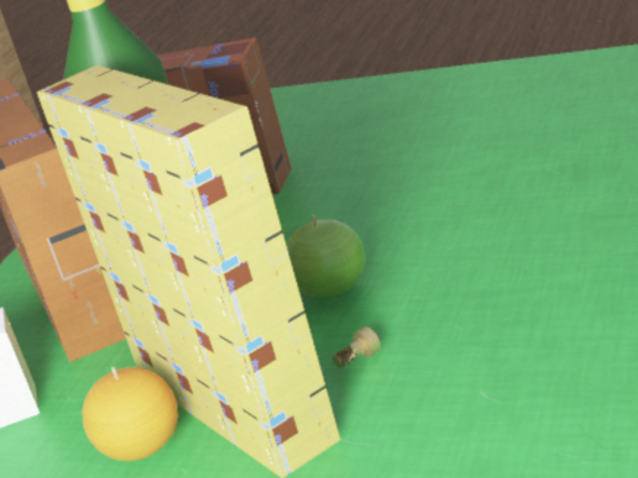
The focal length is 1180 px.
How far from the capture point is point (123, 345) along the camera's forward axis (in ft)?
3.468

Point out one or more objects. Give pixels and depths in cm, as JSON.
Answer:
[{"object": "bolt", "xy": [359, 347], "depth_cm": 93.8}, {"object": "box", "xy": [195, 258], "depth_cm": 78.0}]

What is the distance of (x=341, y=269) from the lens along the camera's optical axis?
1.013m

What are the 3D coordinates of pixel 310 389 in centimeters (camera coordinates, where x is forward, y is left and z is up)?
(83.2, 0.6, -10.6)

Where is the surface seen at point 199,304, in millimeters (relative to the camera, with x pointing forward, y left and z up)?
(812, 82, -45)

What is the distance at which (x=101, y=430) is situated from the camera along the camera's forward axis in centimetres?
86.4

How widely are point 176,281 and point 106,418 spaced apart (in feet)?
0.400

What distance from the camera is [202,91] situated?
1.224 metres

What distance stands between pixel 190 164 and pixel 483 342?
317mm

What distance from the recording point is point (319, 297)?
3.406 ft

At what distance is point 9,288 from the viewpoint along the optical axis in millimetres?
1217

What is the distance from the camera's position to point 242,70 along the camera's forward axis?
3.950 feet

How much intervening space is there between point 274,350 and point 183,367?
0.122 m

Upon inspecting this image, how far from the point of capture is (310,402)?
835 millimetres
